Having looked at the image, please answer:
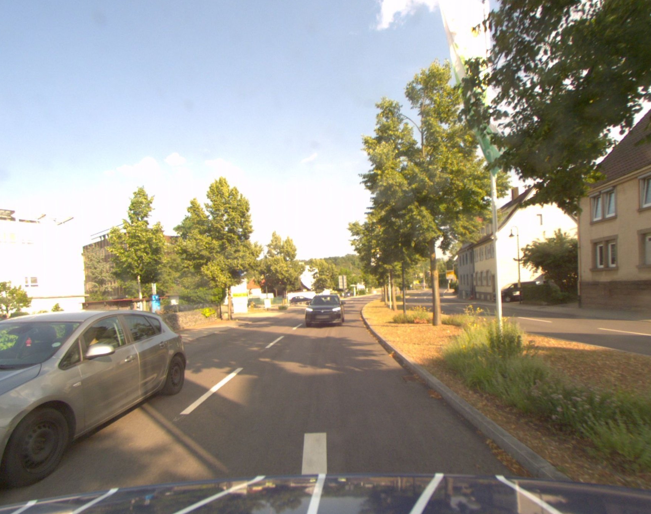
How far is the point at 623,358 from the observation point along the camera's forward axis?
7.30m

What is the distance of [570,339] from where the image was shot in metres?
11.0

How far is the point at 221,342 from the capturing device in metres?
13.0

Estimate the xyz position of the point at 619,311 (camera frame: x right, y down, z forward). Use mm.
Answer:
(16208, 3025, 19090)

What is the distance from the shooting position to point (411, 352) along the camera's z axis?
904 cm

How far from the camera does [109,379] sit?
3.87 metres

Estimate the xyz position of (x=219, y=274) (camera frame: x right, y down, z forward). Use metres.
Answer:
(-6.53, 1.07, 21.13)

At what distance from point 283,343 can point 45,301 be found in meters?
64.4

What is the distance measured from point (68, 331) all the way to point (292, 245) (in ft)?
117

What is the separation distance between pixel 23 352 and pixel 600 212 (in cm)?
2701

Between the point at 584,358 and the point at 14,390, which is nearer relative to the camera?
the point at 14,390

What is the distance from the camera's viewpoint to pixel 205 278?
67.0 ft

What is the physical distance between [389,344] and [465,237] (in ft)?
20.1

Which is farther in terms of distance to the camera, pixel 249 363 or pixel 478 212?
pixel 478 212

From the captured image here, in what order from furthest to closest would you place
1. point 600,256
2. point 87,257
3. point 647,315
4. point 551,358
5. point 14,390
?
point 87,257
point 600,256
point 647,315
point 551,358
point 14,390

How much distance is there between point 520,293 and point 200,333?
1217 inches

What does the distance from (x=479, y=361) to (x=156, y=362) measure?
212 inches

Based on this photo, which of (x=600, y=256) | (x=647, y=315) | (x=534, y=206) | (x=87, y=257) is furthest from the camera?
(x=87, y=257)

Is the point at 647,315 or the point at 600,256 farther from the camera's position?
the point at 600,256

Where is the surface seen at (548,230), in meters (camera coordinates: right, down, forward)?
(22.61, -2.55, 36.24)

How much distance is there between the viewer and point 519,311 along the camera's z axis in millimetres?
24255

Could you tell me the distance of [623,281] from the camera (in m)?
19.0

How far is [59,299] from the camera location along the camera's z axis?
59.0 meters
